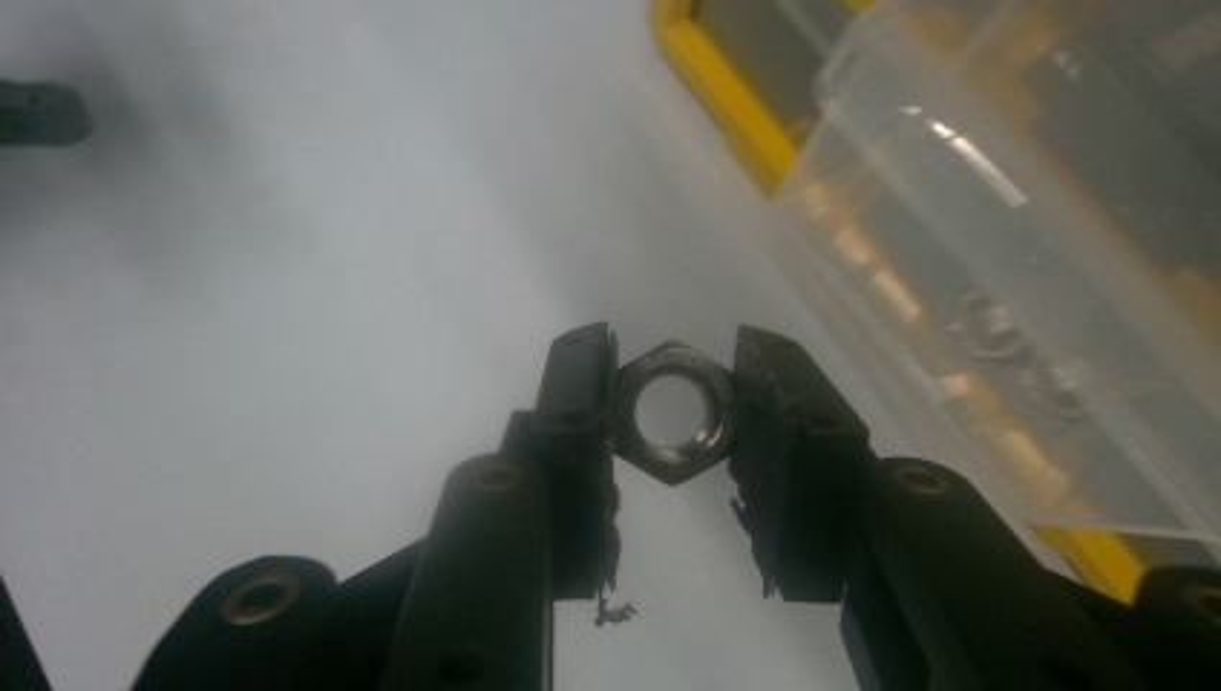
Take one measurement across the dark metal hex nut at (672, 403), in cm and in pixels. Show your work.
Real size ≈ 2.1 cm
Opposite edges: (672, 341), (672, 482)
Apparent size = 482 - 341 = 141 px
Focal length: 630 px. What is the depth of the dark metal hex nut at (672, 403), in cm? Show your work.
Depth = focal length · real size / apparent size = 630 · 2.1 / 141 = 9.4 cm
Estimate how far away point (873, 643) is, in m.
0.066
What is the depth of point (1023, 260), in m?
0.214
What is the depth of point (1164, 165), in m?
0.182
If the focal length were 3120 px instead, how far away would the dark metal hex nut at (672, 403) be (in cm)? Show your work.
Depth = focal length · real size / apparent size = 3120 · 2.1 / 141 = 46.5 cm
